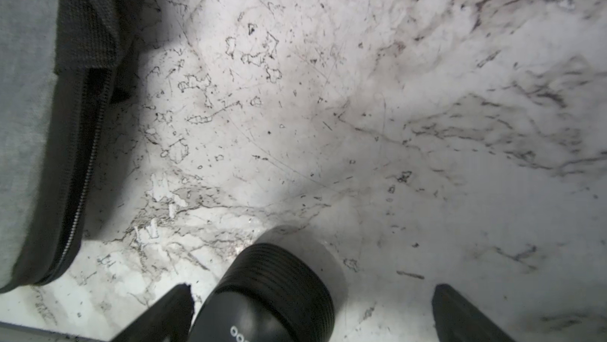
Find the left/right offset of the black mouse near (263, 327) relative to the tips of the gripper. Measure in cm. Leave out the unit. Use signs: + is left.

2.3

